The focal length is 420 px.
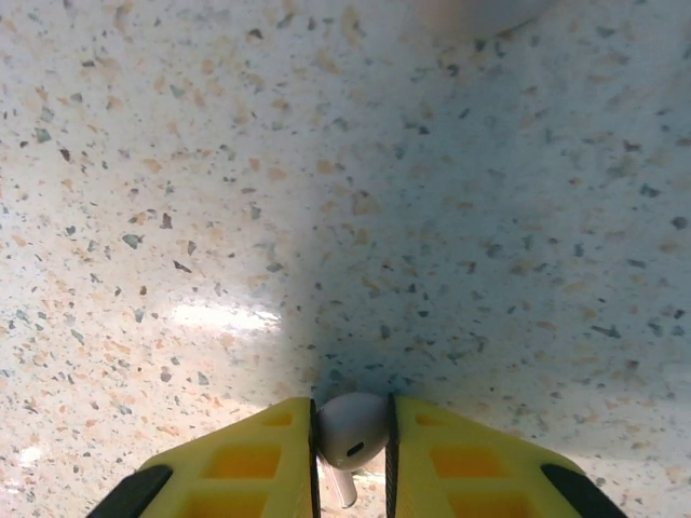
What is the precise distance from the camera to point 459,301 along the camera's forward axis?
82mm

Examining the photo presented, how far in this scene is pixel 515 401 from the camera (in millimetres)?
88

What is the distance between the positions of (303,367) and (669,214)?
0.075 m

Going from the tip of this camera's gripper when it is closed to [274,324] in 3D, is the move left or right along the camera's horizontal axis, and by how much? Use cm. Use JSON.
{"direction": "left", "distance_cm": 1.7}

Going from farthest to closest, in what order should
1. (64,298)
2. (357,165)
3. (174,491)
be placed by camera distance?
1. (64,298)
2. (357,165)
3. (174,491)

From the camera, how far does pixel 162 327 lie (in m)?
0.097

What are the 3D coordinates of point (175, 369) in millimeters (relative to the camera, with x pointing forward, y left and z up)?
(101, 41, -25)

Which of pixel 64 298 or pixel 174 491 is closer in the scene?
pixel 174 491

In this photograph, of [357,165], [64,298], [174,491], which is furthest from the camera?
[64,298]

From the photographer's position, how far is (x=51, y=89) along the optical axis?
0.081 metres

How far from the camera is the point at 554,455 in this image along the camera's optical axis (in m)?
0.064

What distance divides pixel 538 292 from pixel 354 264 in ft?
0.115

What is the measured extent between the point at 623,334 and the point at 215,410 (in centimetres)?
9.1

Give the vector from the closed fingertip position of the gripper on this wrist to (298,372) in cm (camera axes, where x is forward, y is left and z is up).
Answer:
(0.2, 1.2, 1.0)

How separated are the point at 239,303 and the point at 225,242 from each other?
0.046 ft

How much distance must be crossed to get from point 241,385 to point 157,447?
0.035 meters

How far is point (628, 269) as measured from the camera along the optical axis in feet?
0.244

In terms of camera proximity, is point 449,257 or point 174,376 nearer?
point 449,257

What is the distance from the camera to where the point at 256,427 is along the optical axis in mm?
75

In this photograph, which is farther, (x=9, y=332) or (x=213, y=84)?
(x=9, y=332)

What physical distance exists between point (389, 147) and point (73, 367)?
0.314 feet

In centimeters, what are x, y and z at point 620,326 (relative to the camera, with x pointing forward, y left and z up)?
(7.8, -5.1, -1.2)

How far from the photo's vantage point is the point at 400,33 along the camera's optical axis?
0.067 meters

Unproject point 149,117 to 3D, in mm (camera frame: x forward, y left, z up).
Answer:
(79, 37, 28)

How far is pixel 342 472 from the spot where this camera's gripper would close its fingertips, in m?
0.013

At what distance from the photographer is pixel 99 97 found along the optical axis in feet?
0.262

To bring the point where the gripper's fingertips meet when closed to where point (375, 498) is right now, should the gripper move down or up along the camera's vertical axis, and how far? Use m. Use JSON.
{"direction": "down", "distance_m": 0.024}
